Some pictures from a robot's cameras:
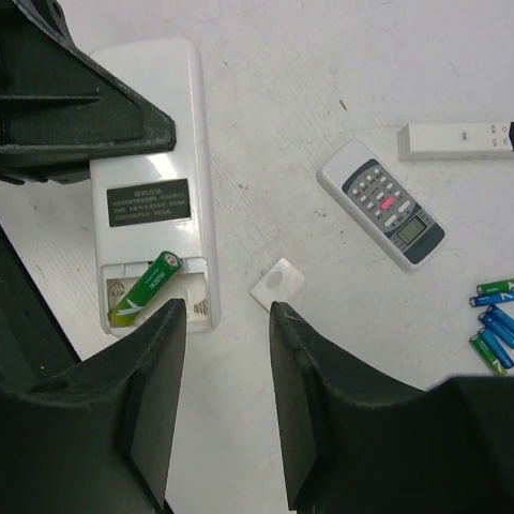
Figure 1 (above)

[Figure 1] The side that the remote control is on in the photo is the right.
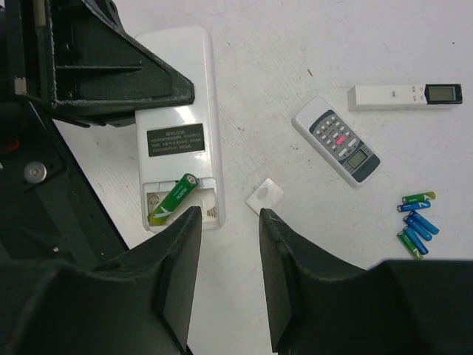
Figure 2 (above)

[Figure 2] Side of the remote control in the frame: right.
